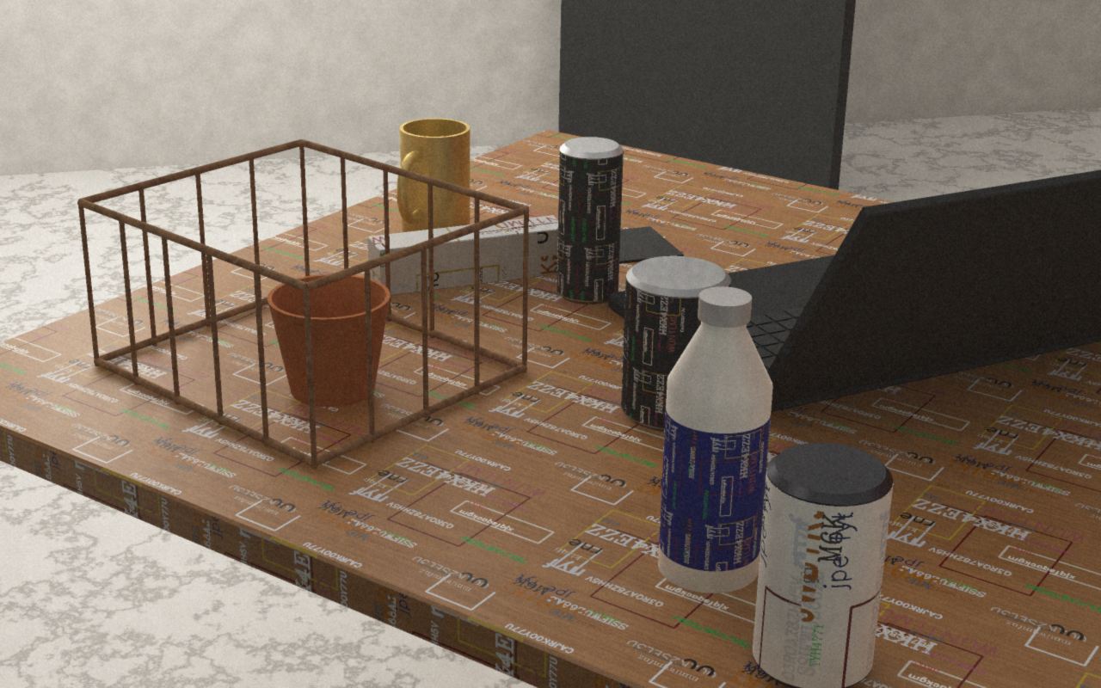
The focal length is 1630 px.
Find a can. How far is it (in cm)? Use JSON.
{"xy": [589, 219], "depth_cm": 135.3}
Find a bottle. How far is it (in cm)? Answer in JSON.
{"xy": [716, 451], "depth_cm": 93.5}
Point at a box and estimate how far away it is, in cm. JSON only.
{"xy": [460, 255], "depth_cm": 140.8}
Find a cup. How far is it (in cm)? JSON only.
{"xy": [329, 338], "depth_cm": 116.3}
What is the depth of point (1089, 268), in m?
1.216
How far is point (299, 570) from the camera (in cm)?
101.8
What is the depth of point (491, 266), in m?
1.423
